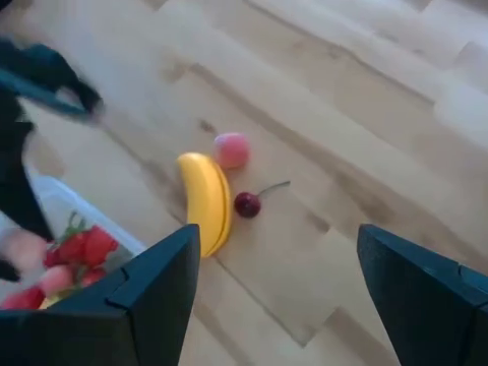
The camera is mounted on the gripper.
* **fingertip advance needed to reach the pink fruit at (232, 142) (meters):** 0.192
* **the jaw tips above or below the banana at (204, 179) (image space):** below
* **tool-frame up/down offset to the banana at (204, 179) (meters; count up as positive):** -0.041
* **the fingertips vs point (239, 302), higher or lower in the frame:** higher
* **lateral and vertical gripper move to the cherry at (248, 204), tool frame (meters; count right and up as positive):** (-0.018, -0.062)
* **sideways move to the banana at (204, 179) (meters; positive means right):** -0.055
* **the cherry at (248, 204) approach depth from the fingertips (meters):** 0.162
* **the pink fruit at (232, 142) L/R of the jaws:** left
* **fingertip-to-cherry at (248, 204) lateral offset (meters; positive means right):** -0.018
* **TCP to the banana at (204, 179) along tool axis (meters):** 0.169
